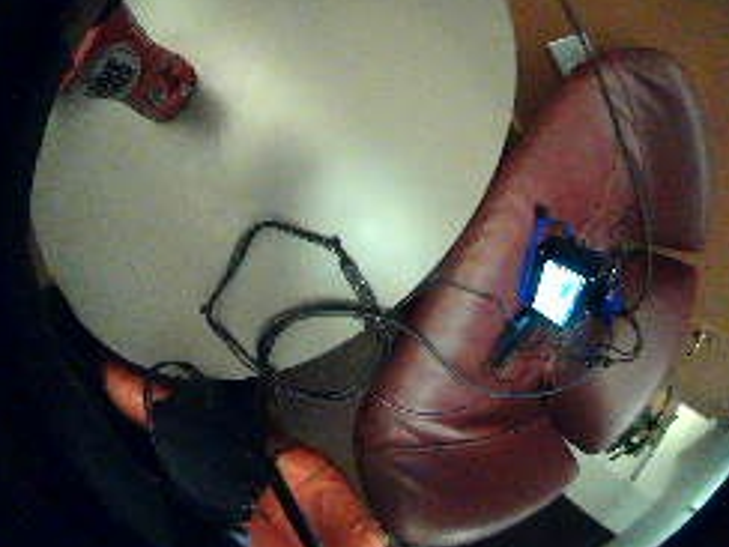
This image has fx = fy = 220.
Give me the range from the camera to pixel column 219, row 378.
27 cm, roughly.
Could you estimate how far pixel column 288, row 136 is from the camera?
Somewhere near 18 cm.
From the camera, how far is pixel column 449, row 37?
Pixel column 449, row 37 sits about 15 cm away.
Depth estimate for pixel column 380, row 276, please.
I'd estimate 26 cm.
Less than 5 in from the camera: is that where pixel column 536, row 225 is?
nope
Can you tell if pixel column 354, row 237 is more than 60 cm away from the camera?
nope
